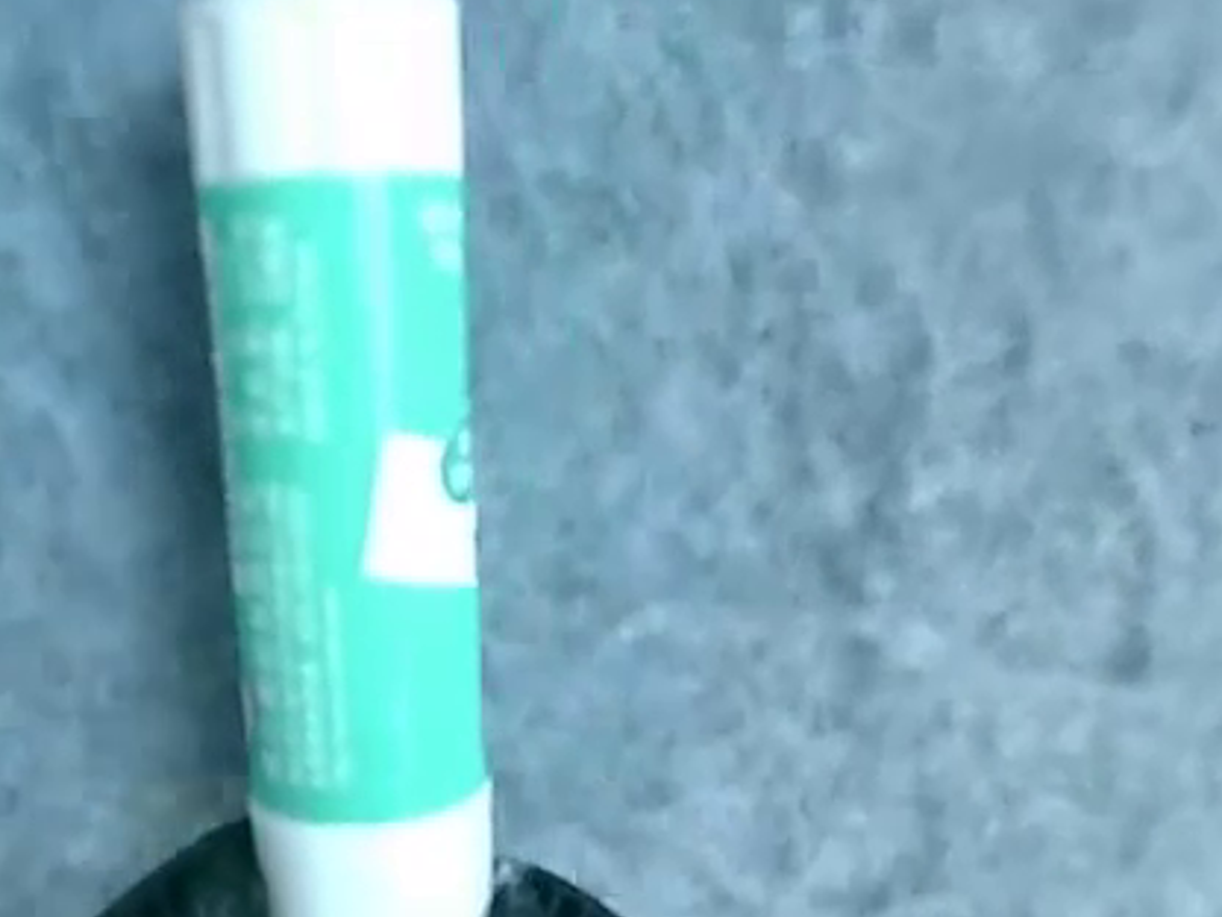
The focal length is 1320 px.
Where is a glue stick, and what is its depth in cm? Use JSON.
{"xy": [324, 83], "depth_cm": 8.6}
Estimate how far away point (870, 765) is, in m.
0.129
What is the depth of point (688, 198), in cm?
11.0
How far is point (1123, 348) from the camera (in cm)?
11.5
